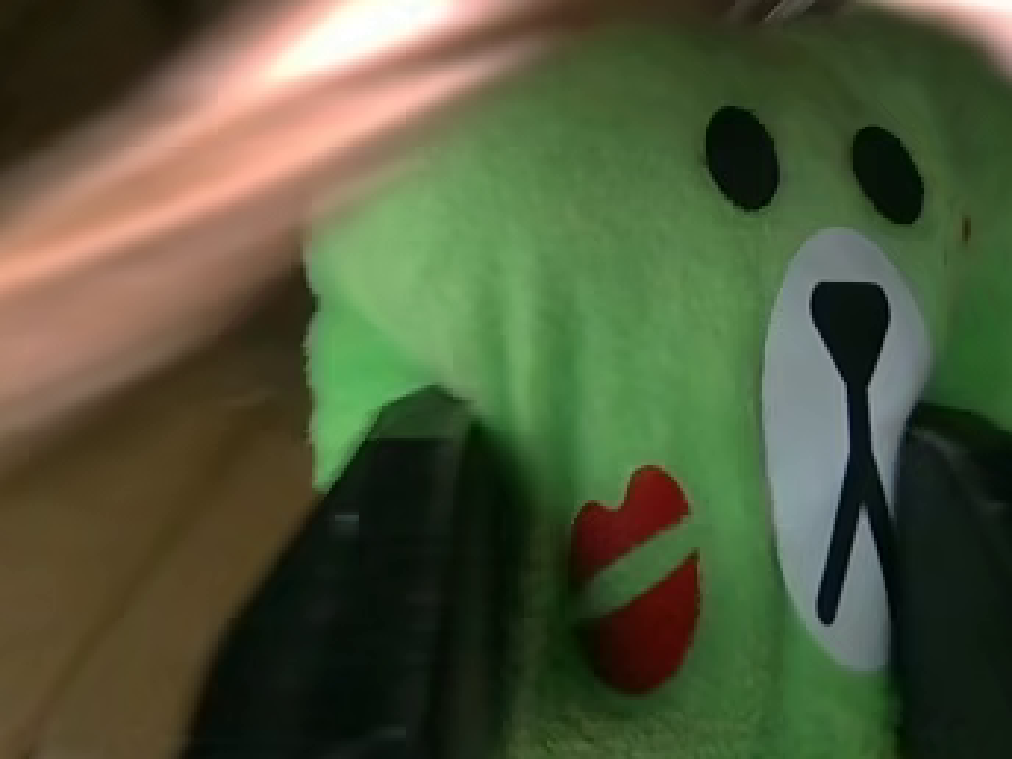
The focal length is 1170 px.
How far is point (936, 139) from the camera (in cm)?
10.5
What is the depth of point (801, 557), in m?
0.090
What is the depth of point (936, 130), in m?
0.105
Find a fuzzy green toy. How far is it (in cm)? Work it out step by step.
Position in the image: (695, 260)
Edge pixels: (560, 57), (891, 727)
Size in the image = √((891 - 560)² + (727 - 57)²) = 747 px
Real size ≈ 6.0 cm
Distance from the camera = focal length · real size / size in the image = 1170 · 6.0 / 747 = 9.4 cm
